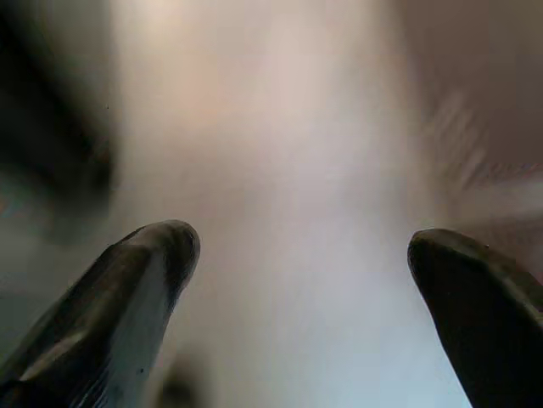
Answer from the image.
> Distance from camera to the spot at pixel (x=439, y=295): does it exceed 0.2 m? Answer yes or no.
no
